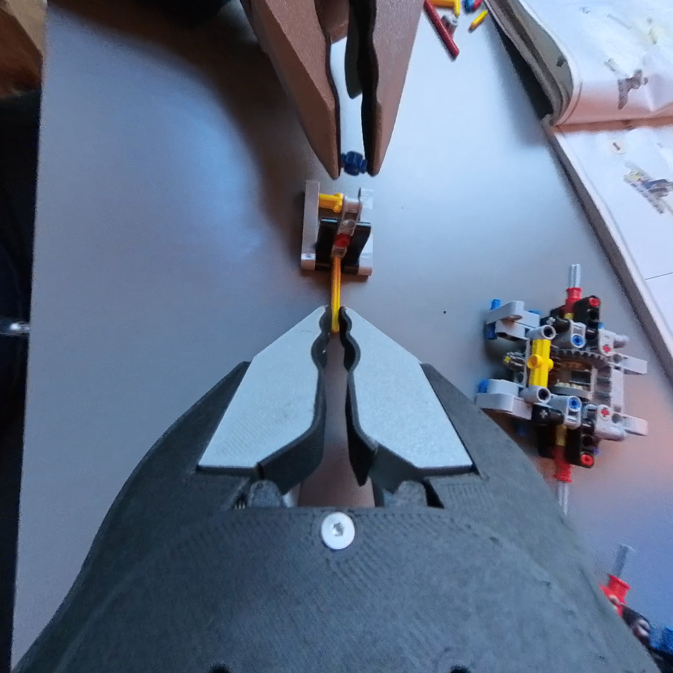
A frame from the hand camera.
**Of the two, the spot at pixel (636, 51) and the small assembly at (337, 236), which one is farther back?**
spot at pixel (636, 51)

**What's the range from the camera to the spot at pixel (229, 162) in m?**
0.166

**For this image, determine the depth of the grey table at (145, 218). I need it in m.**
0.150

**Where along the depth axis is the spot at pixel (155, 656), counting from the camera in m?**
0.037

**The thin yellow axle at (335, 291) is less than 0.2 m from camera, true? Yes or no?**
Yes

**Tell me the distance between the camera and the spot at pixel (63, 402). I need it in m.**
0.125

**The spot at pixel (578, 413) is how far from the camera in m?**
0.135

